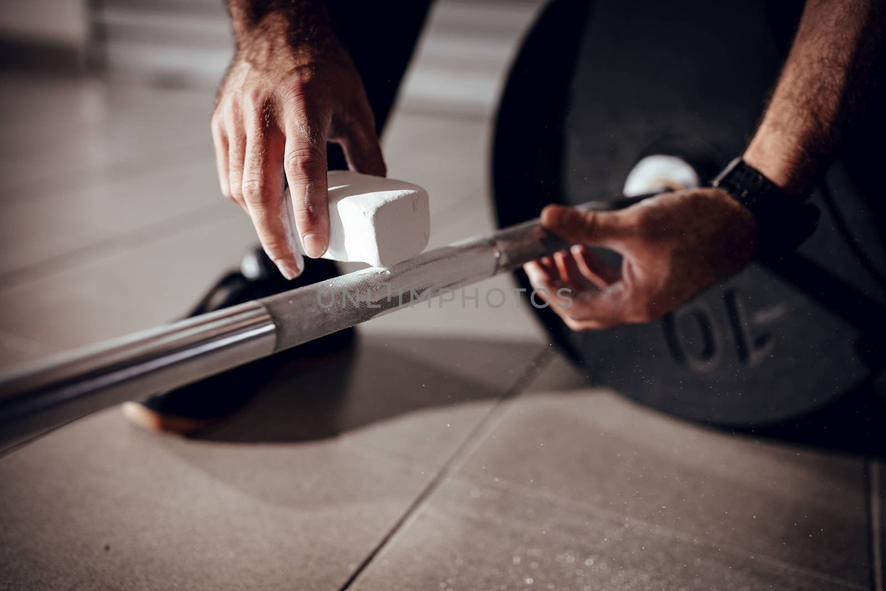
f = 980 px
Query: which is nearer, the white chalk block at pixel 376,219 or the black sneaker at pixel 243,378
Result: white chalk block
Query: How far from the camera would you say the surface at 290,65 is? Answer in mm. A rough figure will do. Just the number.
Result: 554
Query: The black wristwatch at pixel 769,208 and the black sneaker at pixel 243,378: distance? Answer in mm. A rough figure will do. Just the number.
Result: 434
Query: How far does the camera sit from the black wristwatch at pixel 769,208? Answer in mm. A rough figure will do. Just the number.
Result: 595
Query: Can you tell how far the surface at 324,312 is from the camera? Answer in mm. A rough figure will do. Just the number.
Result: 491
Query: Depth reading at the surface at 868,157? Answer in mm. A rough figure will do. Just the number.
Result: 665
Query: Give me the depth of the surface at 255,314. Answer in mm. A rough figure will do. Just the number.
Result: 470
